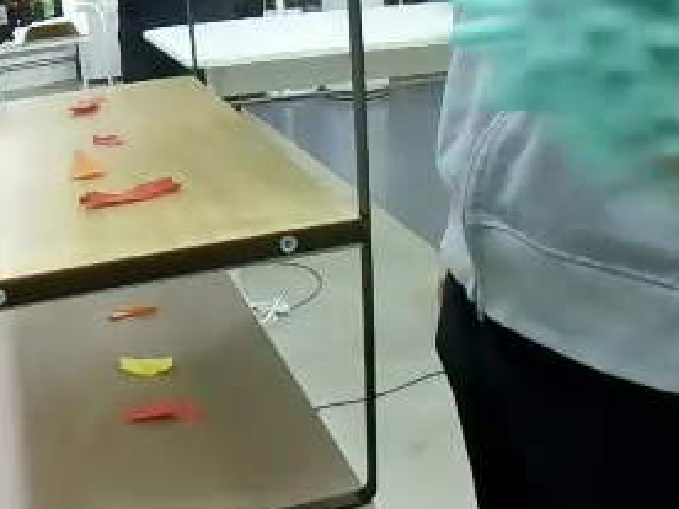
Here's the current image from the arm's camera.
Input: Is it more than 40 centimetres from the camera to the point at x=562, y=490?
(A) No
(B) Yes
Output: (B) Yes
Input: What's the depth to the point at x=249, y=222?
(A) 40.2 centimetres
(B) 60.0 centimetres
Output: (A) 40.2 centimetres
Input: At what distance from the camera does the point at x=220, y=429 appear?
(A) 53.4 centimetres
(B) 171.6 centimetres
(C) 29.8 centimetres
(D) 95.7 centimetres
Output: (A) 53.4 centimetres
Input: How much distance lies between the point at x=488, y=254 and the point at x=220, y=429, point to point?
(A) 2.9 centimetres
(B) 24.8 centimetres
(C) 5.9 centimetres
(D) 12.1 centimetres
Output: (B) 24.8 centimetres
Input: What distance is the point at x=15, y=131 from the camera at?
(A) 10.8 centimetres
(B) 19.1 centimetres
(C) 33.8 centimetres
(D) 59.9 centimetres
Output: (D) 59.9 centimetres
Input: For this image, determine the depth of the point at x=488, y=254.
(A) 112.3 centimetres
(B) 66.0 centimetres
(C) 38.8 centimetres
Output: (B) 66.0 centimetres
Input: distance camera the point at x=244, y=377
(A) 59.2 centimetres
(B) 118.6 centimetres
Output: (A) 59.2 centimetres
